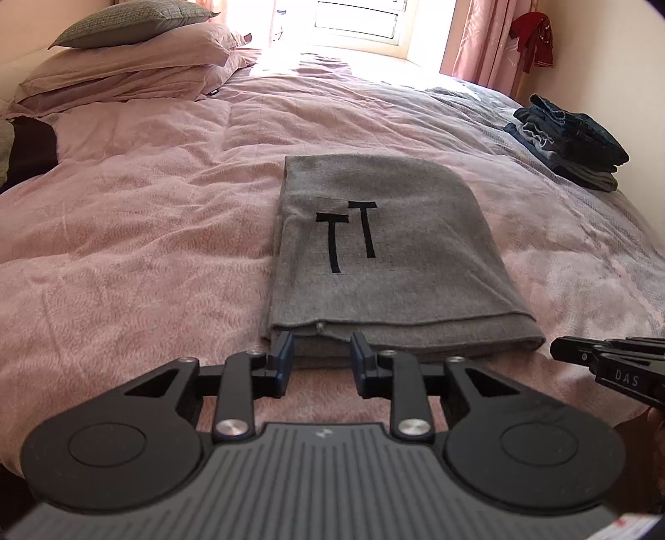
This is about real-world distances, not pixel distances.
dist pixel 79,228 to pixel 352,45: 271.3 centimeters
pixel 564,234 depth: 35.1 centimeters
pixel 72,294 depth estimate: 17.2 centimeters
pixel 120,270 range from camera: 20.1 centimeters
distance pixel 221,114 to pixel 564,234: 62.8 centimeters
